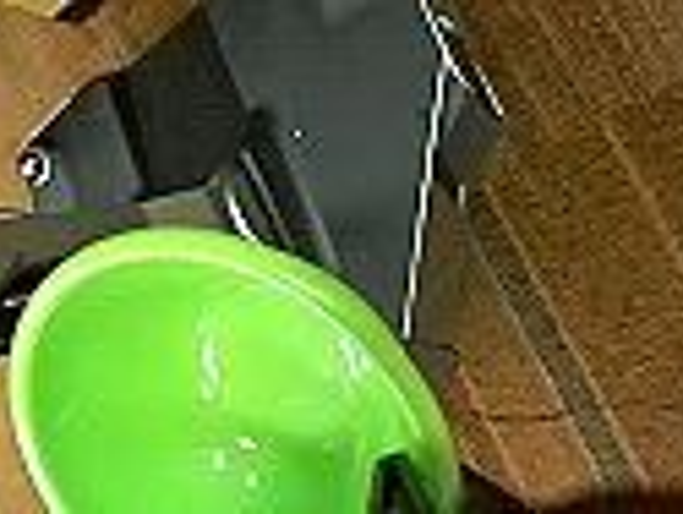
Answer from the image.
The real-world distance between point x=658, y=265 and the bright green bowl at x=215, y=385 is approximately 72.0 cm.
Checking the bright green bowl at x=215, y=385 against point x=494, y=57, the one with less depth is the bright green bowl at x=215, y=385.
The actual distance between point x=570, y=128 and point x=248, y=150 is close to 46.5 cm.
Going straight from point x=144, y=24 to point x=494, y=57 covers 67.1 cm.
The estimated depth of point x=620, y=62 from the camera is 66.7 cm.
The actual distance between point x=680, y=369 and point x=620, y=62 is close to 44.2 cm.
The distance from the camera to point x=144, y=24 is 96.0 cm.
Of point x=658, y=265 and point x=248, y=150, the lower depth value goes to point x=248, y=150.
